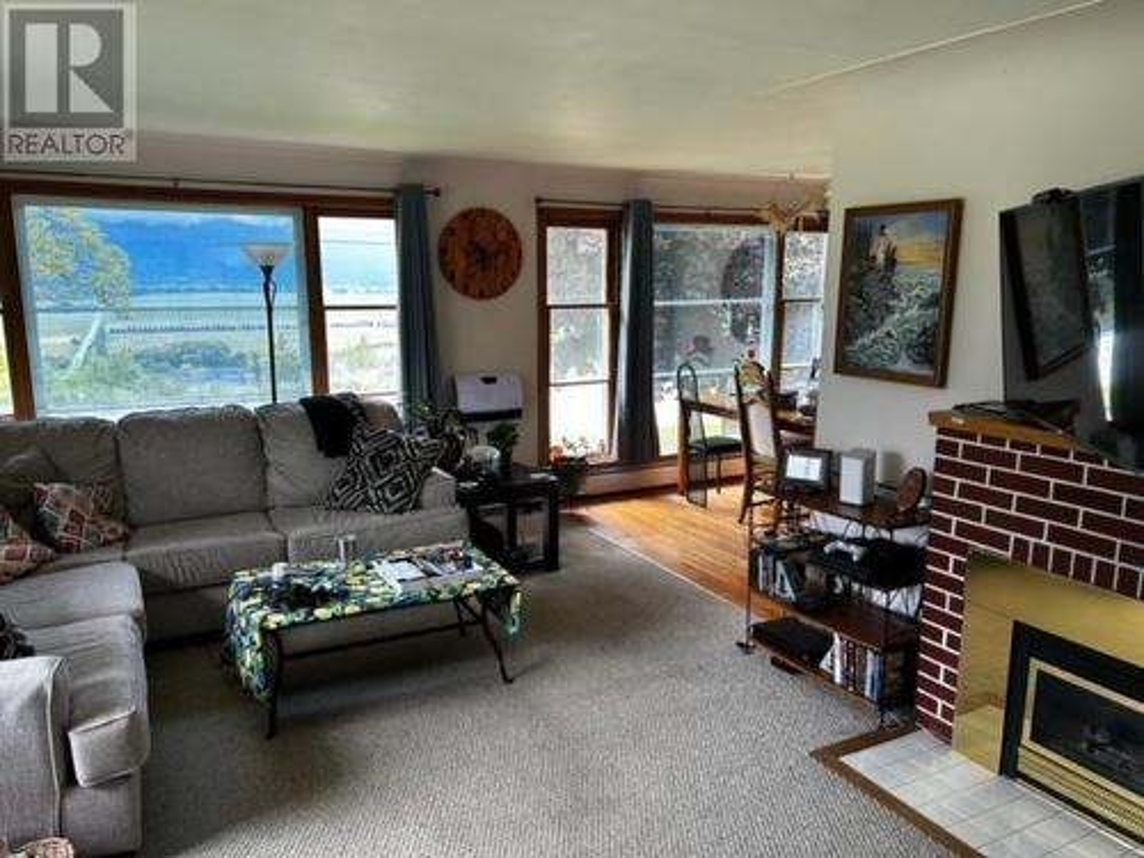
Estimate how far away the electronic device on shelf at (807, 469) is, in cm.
339.6
